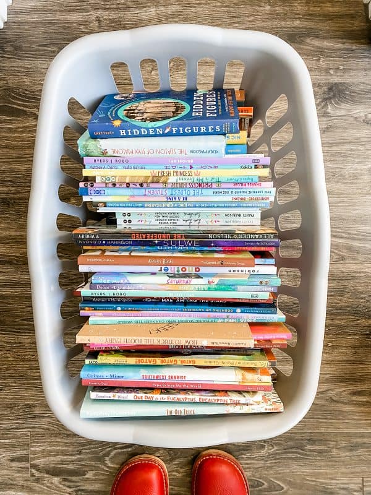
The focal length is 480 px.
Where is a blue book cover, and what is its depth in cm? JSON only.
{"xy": [172, 407], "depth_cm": 69.6}
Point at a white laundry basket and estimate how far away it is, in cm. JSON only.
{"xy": [311, 206], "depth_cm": 64.7}
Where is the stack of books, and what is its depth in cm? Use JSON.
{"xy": [176, 260], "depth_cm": 68.0}
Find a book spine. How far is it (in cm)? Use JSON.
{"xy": [173, 242], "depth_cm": 67.9}
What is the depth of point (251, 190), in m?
0.67
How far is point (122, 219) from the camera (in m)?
0.70
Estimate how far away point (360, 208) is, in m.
0.90
